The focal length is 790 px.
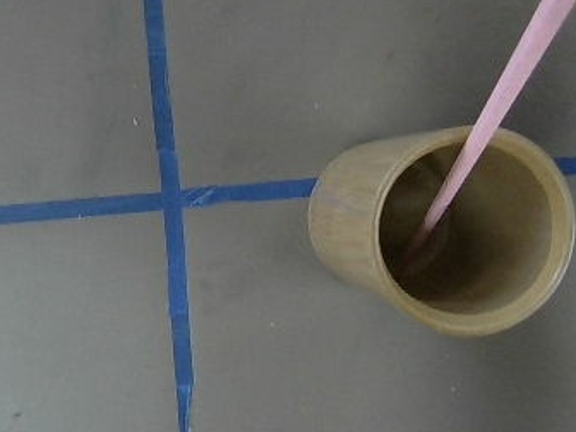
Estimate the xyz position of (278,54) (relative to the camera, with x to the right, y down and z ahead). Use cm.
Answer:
(-0.5, -8.6, 42.8)

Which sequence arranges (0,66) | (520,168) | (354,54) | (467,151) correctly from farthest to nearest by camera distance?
(354,54), (0,66), (520,168), (467,151)

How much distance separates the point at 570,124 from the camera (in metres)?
0.453

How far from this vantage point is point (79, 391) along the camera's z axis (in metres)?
0.419

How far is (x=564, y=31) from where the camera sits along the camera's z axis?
1.477 feet

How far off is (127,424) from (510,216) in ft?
0.742

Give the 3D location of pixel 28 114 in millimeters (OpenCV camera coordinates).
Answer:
(-136, -54, 410)

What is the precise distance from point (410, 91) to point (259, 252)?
0.390 ft

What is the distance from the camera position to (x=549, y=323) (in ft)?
1.498

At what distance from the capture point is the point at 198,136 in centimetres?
42.3

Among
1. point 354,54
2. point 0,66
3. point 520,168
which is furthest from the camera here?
point 354,54

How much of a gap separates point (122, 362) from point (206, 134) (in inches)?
5.18

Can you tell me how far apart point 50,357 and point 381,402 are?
0.184 metres

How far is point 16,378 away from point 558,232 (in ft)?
0.920

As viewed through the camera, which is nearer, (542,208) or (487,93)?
(542,208)

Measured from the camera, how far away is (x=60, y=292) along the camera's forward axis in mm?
416

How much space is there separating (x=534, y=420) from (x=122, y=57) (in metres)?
0.304

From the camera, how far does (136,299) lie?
0.422 meters

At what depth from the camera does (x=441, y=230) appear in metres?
0.429

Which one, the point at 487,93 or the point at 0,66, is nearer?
the point at 0,66

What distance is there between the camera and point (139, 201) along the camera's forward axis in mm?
420

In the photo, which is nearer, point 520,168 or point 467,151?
point 467,151

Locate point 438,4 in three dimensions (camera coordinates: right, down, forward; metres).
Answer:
(0.079, -0.113, 0.440)
